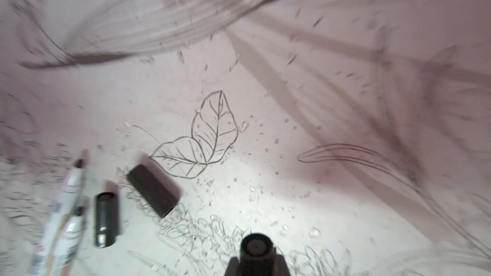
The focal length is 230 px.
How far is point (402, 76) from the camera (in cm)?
10.8
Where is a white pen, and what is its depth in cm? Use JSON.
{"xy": [67, 196], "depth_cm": 16.2}
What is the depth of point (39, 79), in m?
0.162
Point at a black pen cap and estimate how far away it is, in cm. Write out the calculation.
Location: (106, 231)
Edges: (106, 192), (106, 246)
Size in pixels = 246 - 192 = 54 px
True size ≈ 3.6 cm
Distance = focal length · true size / size in pixels = 230 · 3.6 / 54 = 15.3 cm
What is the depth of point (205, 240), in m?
0.154
